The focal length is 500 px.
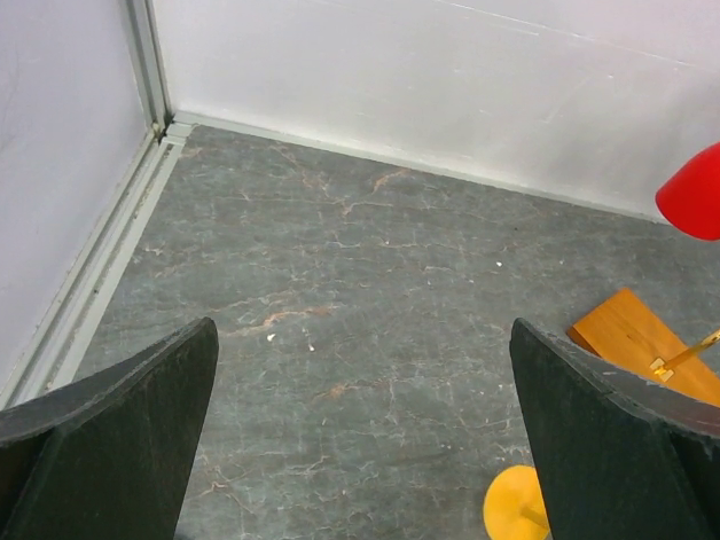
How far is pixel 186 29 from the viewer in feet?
2.150

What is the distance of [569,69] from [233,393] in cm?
57.2

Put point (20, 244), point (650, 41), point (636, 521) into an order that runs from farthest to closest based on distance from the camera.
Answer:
point (650, 41) > point (20, 244) > point (636, 521)

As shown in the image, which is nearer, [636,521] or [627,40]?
[636,521]

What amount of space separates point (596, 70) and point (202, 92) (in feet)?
1.797

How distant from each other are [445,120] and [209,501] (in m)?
0.569

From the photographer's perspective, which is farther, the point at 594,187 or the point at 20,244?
the point at 594,187

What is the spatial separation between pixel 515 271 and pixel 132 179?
54.5cm

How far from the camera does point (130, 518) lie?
0.310ft

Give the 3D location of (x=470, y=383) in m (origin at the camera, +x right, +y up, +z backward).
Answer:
(0.129, -0.132, -0.571)

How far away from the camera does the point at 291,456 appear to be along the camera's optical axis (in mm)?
496

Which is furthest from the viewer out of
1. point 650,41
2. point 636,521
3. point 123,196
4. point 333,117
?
point 333,117

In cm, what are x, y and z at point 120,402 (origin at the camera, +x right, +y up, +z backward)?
(-4.3, -2.4, -9.1)

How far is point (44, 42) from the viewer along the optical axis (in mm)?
483

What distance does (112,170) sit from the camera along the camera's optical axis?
67.7 cm

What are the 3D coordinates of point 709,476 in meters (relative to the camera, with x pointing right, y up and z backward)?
(0.045, -0.027, -0.062)

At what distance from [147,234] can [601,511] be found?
0.614 m

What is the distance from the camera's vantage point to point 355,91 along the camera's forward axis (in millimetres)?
698

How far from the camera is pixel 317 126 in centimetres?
75.3

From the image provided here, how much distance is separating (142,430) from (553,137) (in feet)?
2.413

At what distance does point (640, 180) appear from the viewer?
0.759 meters

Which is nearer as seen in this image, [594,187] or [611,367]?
[611,367]

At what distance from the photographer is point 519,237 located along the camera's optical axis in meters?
0.712
